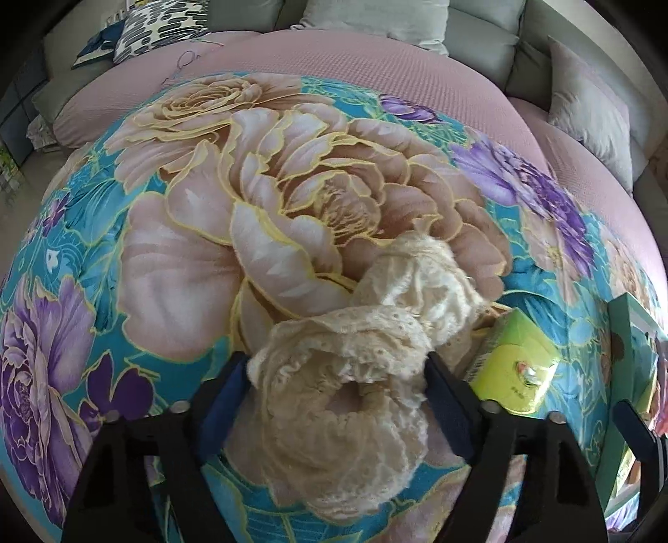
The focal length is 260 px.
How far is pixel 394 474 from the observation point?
7.9cm

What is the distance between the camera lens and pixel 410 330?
0.317 ft

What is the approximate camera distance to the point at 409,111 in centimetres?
21.3

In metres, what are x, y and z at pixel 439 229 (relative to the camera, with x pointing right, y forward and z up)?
(0.068, 0.152, 0.038)

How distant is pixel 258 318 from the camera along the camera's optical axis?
12.1 cm

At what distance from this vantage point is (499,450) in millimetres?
50

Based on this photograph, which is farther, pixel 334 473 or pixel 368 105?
pixel 368 105

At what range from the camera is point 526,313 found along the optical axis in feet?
0.442

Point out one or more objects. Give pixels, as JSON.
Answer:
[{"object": "lace cloth", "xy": [347, 401]}]

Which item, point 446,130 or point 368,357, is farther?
point 446,130

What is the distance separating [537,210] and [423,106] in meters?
0.180

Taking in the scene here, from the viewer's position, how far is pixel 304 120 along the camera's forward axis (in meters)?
0.182

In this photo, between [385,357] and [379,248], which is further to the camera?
[379,248]

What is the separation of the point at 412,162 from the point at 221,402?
0.652ft

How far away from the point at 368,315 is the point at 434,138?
0.654 ft

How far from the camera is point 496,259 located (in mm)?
149

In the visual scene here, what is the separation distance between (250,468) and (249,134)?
8.63 inches

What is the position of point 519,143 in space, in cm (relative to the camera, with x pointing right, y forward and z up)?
(27.7, 26.0, 21.5)
